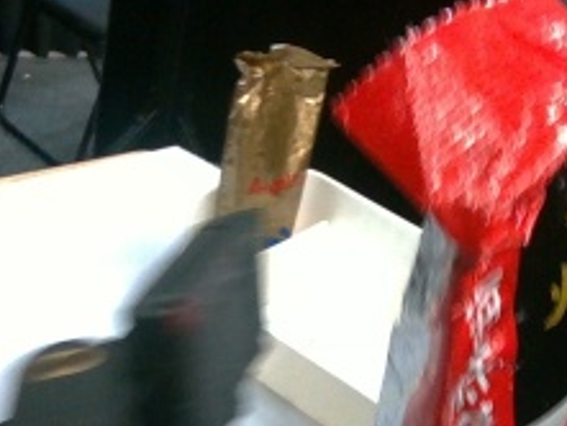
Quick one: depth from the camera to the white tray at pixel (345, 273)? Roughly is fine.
The camera is 17 inches from the white tray at pixel (345, 273).
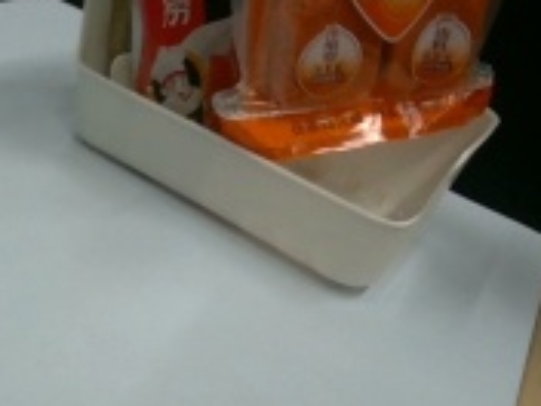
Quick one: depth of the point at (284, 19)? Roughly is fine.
The camera is 13 inches from the point at (284, 19).
